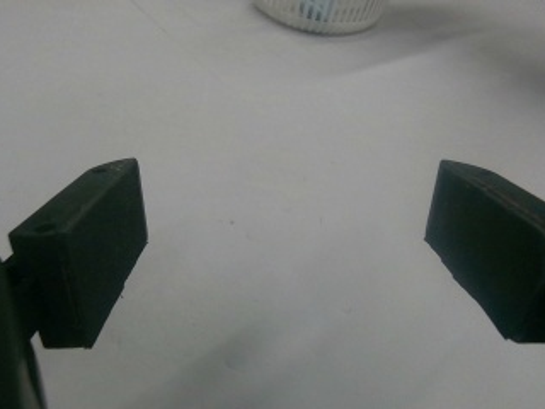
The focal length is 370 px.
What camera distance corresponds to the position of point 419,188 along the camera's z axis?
209mm

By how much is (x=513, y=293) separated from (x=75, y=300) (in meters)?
0.088

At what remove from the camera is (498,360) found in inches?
5.88

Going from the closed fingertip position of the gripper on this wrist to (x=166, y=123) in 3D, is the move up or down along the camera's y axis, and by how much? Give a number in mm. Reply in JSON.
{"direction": "up", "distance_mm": 41}

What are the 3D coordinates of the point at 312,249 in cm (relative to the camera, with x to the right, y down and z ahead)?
(1.8, 2.0, 16.8)

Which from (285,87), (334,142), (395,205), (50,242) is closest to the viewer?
(50,242)

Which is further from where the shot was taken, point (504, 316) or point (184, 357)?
point (184, 357)

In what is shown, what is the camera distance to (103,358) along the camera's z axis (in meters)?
0.123

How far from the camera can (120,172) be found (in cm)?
8.9

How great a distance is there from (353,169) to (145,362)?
14.3 cm

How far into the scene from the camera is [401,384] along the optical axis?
0.446 ft

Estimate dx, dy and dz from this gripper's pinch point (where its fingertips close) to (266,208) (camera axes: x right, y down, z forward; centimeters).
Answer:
(-0.7, 0.7, 7.1)

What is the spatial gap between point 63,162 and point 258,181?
9.4 cm

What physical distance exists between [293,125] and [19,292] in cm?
18.3

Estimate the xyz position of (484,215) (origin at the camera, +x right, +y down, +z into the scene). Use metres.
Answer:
(0.048, 0.002, 0.084)

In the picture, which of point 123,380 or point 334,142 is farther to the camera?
point 334,142

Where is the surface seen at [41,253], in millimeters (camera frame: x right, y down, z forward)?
(-42, 9, 66)

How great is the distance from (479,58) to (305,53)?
17.7 centimetres

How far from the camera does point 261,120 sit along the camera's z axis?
0.223m

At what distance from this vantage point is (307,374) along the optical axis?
0.132 m

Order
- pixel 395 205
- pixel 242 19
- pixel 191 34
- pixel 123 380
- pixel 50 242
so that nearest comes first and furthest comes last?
pixel 50 242 → pixel 123 380 → pixel 395 205 → pixel 191 34 → pixel 242 19

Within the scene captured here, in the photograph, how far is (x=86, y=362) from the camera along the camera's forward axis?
12.1cm

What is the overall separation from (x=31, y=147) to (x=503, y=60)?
0.395 metres

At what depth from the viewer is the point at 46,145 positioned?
18.0 cm

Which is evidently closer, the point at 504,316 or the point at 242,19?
the point at 504,316

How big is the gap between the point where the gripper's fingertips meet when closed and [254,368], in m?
0.067

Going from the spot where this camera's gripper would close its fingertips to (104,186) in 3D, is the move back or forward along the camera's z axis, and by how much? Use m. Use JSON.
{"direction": "back", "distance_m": 0.025}
